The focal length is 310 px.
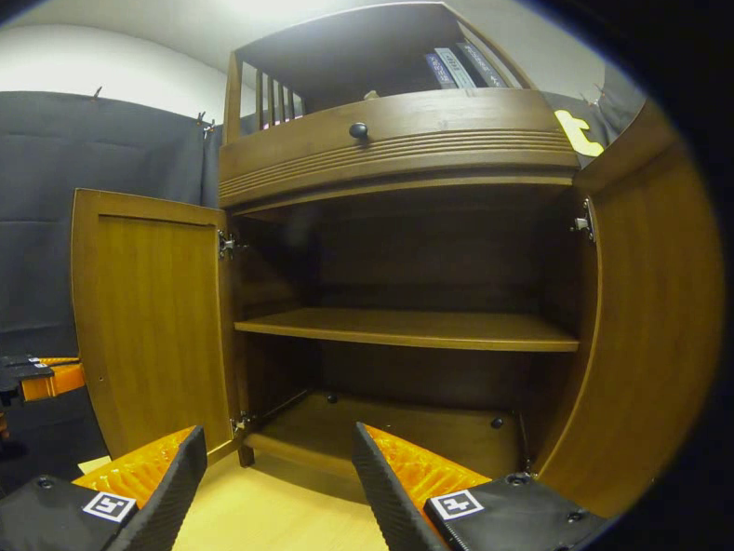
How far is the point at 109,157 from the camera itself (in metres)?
0.81

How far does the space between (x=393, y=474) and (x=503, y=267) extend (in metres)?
0.67

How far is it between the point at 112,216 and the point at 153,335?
0.659ft

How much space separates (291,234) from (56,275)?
101.2 centimetres

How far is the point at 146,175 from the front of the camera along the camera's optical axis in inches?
38.92

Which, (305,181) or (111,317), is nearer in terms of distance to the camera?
(111,317)

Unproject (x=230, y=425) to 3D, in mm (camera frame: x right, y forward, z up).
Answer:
(-247, 460, -330)

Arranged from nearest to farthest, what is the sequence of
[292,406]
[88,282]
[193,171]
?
[88,282] → [292,406] → [193,171]

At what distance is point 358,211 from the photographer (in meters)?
0.54

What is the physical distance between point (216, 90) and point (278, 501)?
215.2 centimetres

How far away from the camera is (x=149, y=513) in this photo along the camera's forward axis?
0.136ft

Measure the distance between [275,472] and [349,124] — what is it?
0.76m

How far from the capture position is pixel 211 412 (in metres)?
0.42

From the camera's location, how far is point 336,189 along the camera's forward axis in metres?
0.41

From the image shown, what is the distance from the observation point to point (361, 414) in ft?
2.21

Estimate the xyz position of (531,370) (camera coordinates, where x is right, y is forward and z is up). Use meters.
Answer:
(0.393, 0.576, -0.220)

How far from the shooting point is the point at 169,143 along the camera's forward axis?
1.08m

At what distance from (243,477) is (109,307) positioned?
487 millimetres

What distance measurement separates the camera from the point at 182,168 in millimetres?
1162

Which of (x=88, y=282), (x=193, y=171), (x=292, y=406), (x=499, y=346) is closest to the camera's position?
(x=88, y=282)

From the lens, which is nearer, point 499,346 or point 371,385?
point 499,346

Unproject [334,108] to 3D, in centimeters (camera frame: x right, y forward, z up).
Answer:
(-2.9, 40.7, 30.2)

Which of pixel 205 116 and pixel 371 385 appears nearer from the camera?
pixel 371 385
